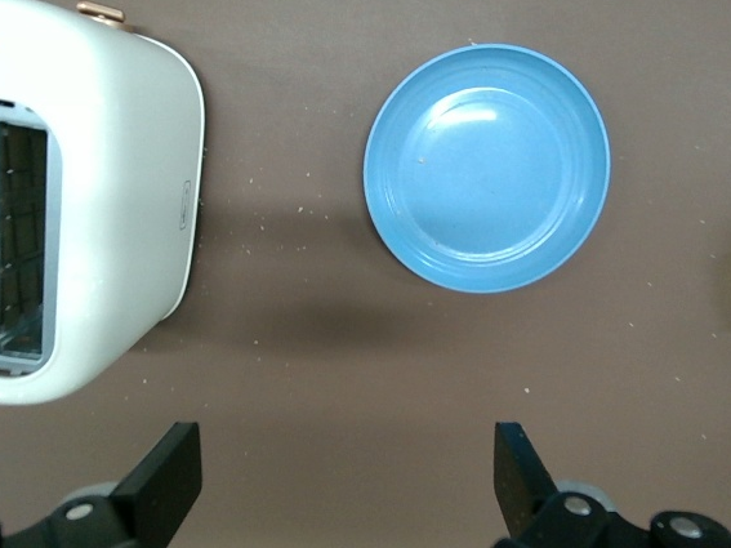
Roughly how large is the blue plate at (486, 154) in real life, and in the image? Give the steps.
Real size ≈ 19.7 cm
Opposite edges: (486, 45), (486, 292)
Size in the image = 292 - 45 = 247 px
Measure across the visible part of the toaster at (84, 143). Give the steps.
Real size ≈ 20.5 cm
Opposite edges: (84, 14), (84, 383)
Size in the image = 383 - 14 = 369 px
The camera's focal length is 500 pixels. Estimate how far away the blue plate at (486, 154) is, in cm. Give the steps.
Depth = focal length * real size / size in the image = 500 * 19.7 / 247 = 39.9 cm
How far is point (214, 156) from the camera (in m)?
0.410
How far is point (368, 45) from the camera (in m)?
0.396
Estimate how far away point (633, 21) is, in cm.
40.2
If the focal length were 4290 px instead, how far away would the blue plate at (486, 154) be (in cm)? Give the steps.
Depth = focal length * real size / size in the image = 4290 * 19.7 / 247 = 342.2 cm
